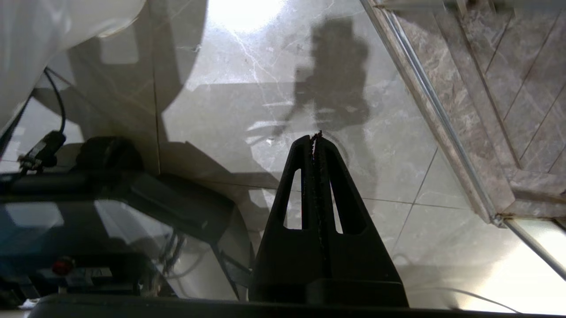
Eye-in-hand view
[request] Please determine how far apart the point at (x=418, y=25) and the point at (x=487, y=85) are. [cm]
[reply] It comes to 20.1 cm.
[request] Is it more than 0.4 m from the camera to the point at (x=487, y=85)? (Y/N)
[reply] Y.
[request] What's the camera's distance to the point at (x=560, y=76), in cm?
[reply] Approximately 53.1 cm.
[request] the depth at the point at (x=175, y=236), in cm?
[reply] Somewhere near 41.7 cm.
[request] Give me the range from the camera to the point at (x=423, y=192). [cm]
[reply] Estimated at 66.8 cm.
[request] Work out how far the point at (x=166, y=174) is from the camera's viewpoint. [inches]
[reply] That's 25.2 in.
